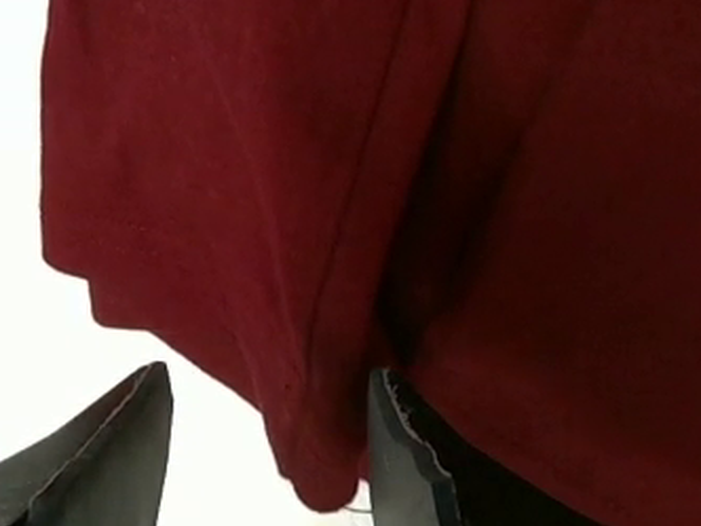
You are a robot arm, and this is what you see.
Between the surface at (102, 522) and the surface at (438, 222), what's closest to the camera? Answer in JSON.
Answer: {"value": "surface at (102, 522)"}
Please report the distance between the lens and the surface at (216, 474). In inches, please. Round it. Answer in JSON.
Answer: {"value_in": 9}
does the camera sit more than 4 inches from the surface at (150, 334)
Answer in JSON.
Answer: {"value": true}
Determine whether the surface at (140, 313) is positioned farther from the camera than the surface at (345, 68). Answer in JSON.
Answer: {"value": true}
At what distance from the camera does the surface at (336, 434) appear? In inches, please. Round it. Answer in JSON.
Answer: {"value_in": 7}
